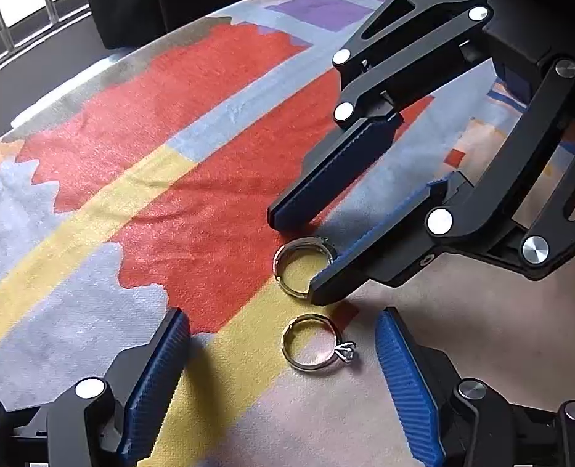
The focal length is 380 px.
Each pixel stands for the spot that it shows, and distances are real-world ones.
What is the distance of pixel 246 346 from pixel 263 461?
0.127ft

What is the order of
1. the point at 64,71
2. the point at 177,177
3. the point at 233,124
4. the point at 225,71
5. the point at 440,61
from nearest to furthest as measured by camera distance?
the point at 440,61 < the point at 177,177 < the point at 233,124 < the point at 225,71 < the point at 64,71

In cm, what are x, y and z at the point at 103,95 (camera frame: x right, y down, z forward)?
(-11.1, -8.3, 19.9)

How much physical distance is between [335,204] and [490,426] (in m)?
0.108

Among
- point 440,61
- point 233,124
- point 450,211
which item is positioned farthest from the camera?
point 233,124

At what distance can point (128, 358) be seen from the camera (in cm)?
8.8

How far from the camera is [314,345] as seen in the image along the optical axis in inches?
4.82

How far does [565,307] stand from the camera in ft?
0.419

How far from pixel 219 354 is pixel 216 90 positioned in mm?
145

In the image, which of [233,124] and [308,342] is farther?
[233,124]

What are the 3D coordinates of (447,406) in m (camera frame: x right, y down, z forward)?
(0.035, 0.038, 0.072)

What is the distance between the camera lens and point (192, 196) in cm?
15.7

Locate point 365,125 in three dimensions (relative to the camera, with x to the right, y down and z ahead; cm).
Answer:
(2.6, -3.6, 12.2)

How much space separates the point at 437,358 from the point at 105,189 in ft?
0.491

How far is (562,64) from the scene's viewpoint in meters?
0.082

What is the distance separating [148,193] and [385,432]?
0.434 feet

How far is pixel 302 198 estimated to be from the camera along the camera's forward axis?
13.5cm

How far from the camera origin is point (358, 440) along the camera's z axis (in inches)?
4.11

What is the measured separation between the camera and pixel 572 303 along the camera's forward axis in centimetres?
12.8

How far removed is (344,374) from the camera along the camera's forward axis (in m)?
0.117

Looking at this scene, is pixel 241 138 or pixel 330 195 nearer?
pixel 330 195

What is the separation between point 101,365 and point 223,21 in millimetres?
246

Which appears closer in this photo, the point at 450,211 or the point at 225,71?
the point at 450,211
